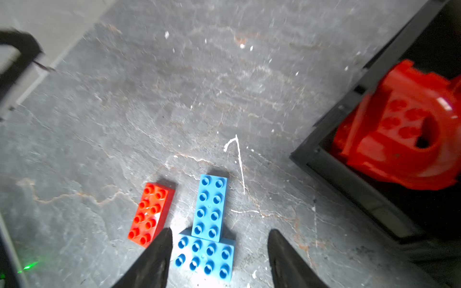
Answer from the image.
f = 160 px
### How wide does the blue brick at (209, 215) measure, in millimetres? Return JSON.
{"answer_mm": 31}

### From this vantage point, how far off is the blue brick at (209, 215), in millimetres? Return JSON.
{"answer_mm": 177}

